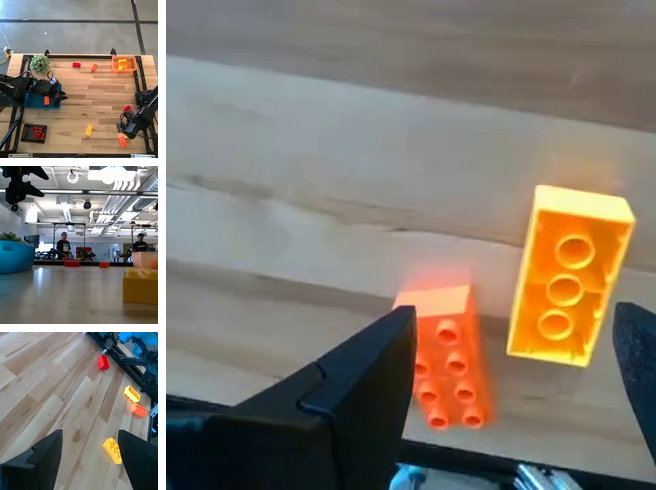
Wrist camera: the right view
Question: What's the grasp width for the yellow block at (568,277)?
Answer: 32 mm

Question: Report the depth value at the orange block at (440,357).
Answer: 180 mm

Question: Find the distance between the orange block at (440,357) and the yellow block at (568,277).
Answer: 65 mm

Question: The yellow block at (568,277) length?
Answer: 64 mm

